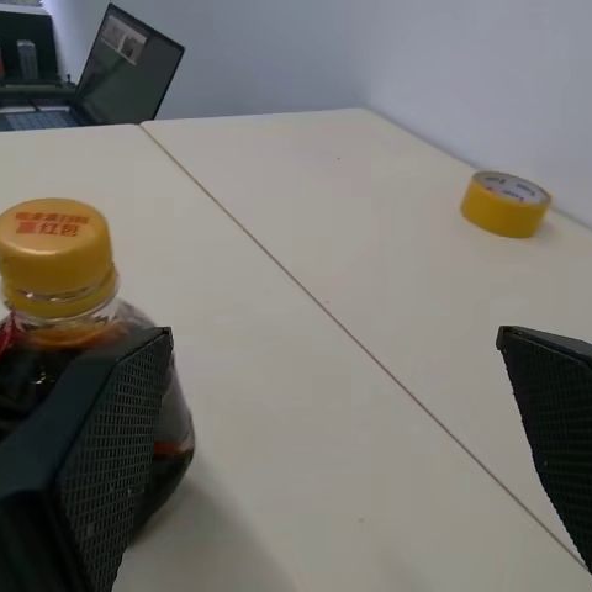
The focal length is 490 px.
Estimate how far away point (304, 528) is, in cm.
23.4
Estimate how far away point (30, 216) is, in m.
0.126
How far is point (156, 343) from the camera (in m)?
0.096
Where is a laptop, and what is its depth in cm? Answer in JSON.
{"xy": [135, 61], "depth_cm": 90.9}
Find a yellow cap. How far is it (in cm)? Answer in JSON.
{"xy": [52, 243], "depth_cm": 12.0}
